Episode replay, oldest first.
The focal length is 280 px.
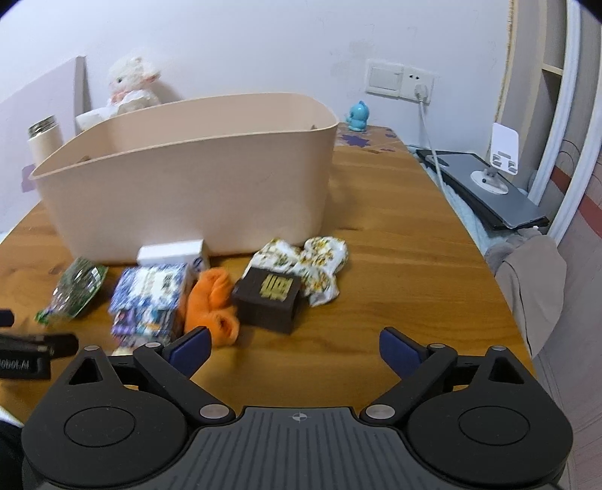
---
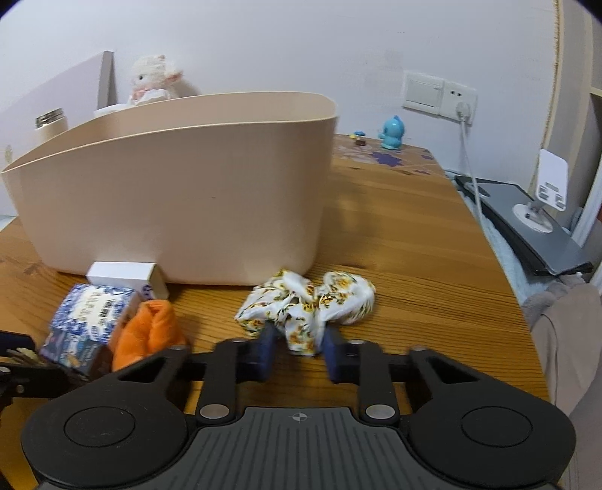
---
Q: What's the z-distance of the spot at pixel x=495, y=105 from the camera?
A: 44.7 centimeters
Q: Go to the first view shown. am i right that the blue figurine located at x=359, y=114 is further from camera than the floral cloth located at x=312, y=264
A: yes
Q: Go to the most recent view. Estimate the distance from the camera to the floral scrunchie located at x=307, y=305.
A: 13.7 centimeters
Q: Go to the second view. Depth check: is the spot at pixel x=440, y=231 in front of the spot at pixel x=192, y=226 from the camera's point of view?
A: no
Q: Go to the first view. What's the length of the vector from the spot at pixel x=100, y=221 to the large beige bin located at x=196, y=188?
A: 9.6 centimeters
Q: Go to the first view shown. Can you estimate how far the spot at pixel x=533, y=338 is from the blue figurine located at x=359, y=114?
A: 57.6 centimeters
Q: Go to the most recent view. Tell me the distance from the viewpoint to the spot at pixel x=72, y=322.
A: 13.8 centimeters
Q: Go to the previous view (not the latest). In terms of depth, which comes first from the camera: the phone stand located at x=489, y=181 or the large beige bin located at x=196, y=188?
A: the large beige bin
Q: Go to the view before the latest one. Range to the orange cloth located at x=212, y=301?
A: 18.9 centimeters
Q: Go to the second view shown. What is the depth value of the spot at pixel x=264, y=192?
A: 14.1 centimeters
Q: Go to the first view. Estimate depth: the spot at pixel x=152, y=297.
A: 19.1 centimeters
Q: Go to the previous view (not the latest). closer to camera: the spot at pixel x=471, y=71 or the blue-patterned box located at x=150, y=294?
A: the blue-patterned box located at x=150, y=294
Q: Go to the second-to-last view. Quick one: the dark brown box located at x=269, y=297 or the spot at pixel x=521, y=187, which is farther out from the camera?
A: the spot at pixel x=521, y=187
